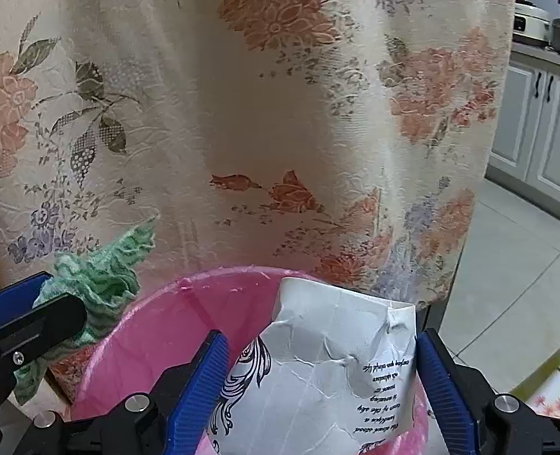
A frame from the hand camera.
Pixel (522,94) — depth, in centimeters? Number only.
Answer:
121.2
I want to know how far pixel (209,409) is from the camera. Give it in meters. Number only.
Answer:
0.091
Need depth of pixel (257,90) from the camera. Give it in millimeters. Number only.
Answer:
238
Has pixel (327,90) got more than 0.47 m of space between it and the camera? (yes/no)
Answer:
no
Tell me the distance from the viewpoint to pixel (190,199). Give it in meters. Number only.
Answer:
0.280
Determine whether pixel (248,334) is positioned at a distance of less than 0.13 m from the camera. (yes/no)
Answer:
no
